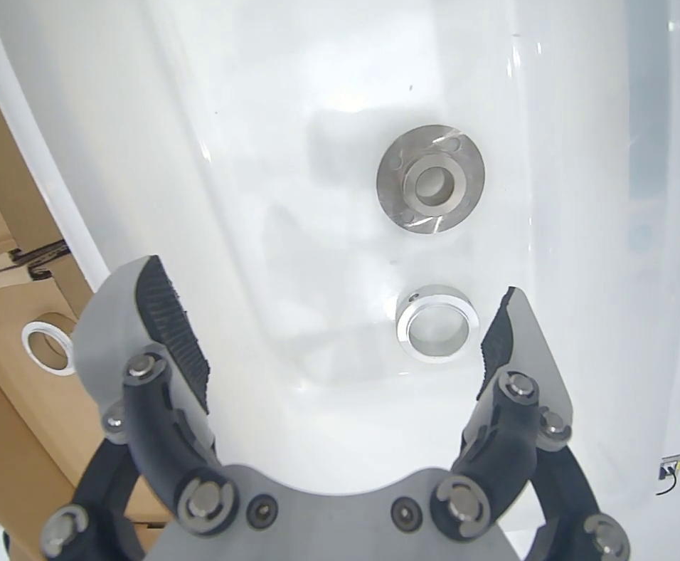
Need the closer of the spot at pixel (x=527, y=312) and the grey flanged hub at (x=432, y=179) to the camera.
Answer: That would be the spot at pixel (x=527, y=312).
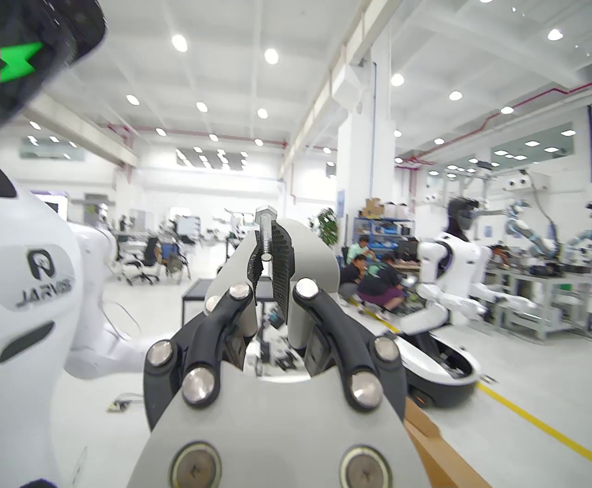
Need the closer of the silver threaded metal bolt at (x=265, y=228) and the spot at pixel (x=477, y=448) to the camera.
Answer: That would be the silver threaded metal bolt at (x=265, y=228).
